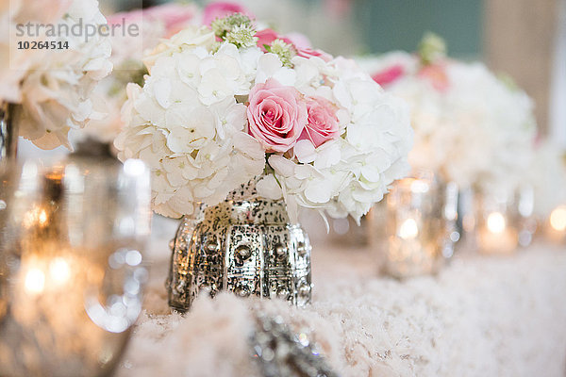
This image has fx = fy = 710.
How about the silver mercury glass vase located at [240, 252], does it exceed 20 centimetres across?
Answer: No.
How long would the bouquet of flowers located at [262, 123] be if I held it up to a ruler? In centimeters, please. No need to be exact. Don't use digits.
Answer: Twenty-three centimetres.
